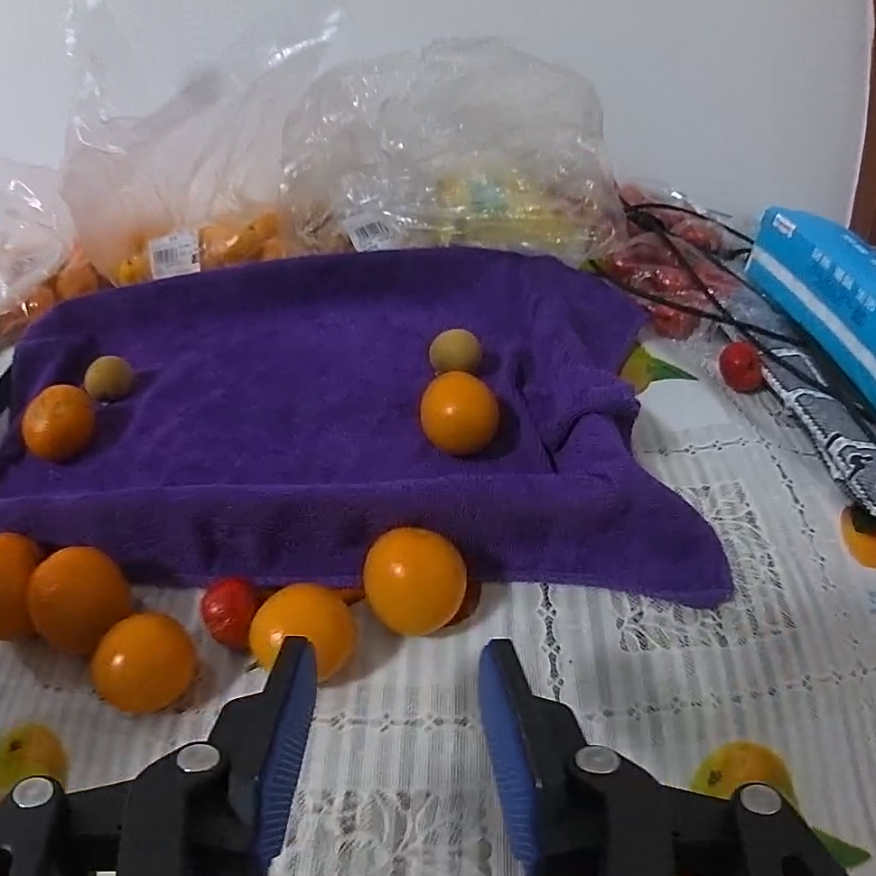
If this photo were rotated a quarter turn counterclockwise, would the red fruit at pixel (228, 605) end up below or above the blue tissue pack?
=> Below
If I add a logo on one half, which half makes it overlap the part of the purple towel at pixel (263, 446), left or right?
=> Left
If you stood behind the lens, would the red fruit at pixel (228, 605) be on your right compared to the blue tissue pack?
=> No
